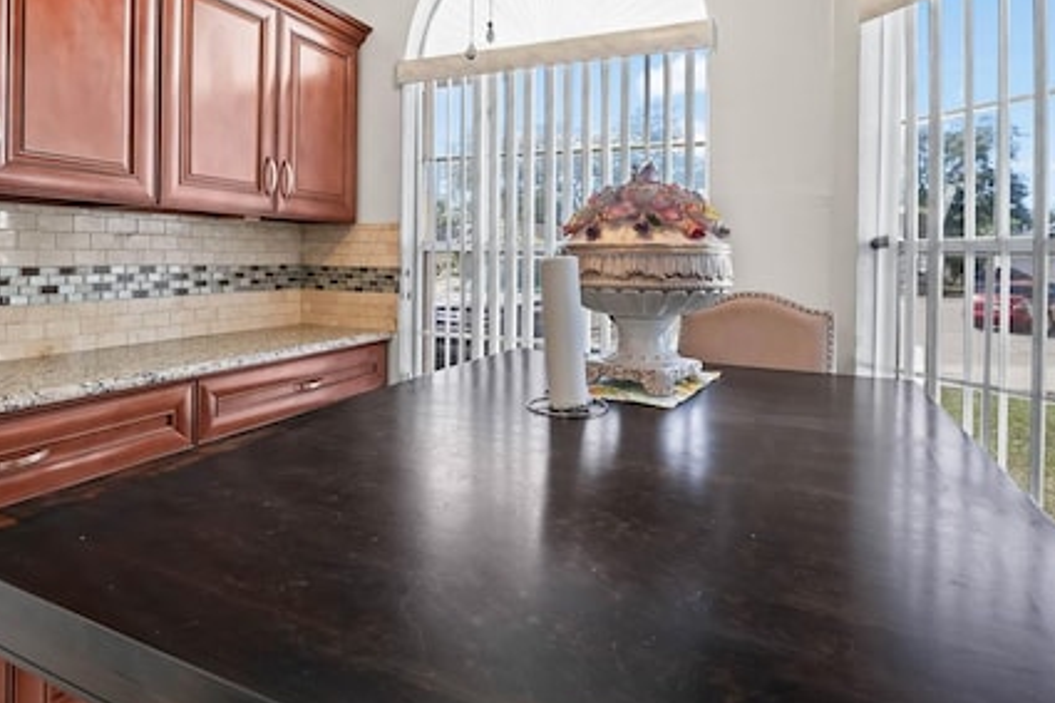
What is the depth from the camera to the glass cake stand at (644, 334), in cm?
135.3
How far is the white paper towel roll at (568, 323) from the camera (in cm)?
118.5
